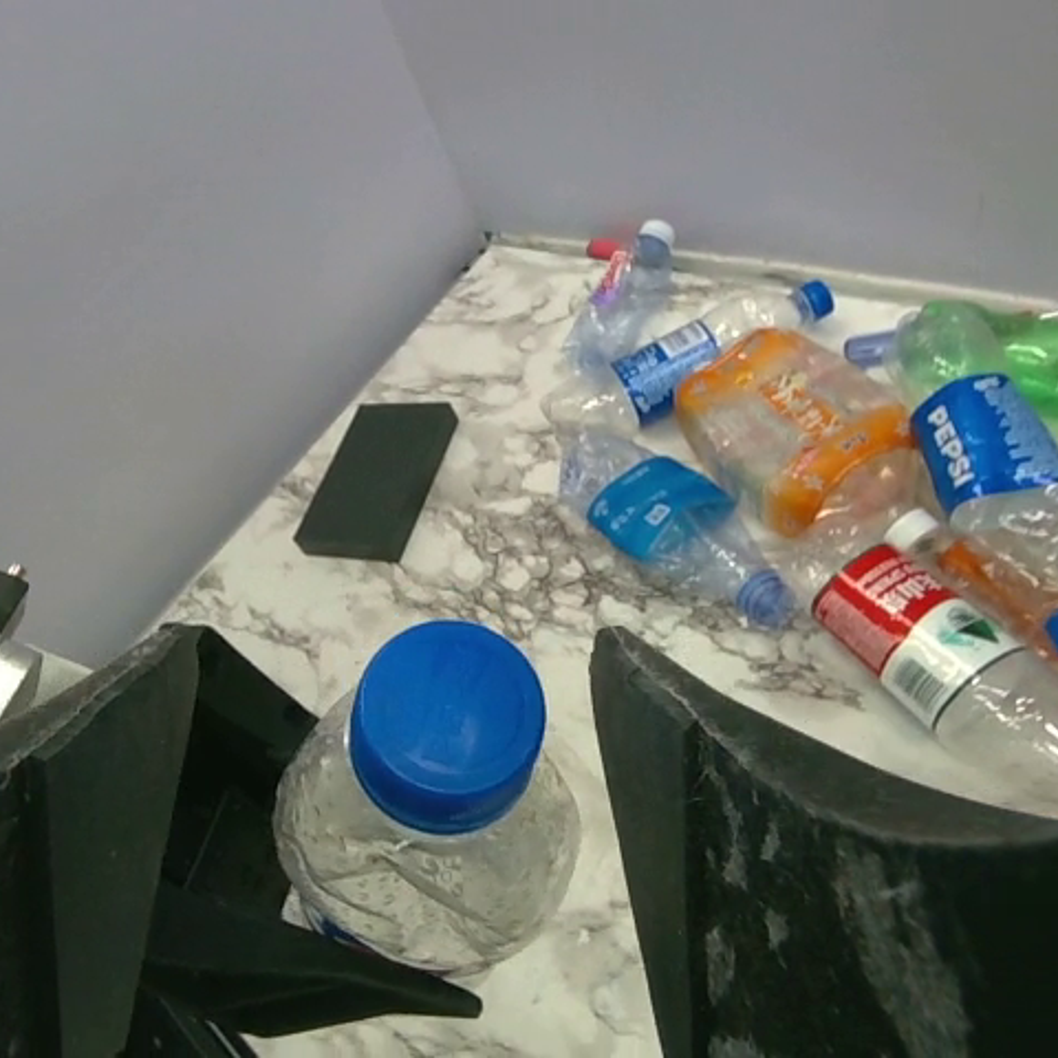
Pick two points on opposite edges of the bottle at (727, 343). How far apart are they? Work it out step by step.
Actual size ≈ 22.8 cm
Edge pixels: (559, 427), (830, 293)
Size in pixels = √((830 - 559)² + (427 - 293)²) = 302 px
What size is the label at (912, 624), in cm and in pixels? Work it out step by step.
Actual size ≈ 8.7 cm
Edge pixels: (850, 562), (968, 681)
Size in pixels = √((968 - 850)² + (681 - 562)²) = 168 px
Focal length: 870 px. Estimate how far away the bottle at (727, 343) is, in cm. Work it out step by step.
Depth = focal length × actual size / size in pixels = 870 × 22.8 / 302 = 65.7 cm
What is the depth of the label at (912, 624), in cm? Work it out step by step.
Depth = focal length × actual size / size in pixels = 870 × 8.7 / 168 = 45.1 cm
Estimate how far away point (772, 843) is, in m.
0.073
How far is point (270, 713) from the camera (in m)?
0.259
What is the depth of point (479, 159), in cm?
91.0
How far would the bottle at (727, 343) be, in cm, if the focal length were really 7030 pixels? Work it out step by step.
Depth = focal length × actual size / size in pixels = 7030 × 22.8 / 302 = 530.7 cm
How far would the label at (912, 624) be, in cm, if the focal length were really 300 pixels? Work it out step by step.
Depth = focal length × actual size / size in pixels = 300 × 8.7 / 168 = 15.5 cm
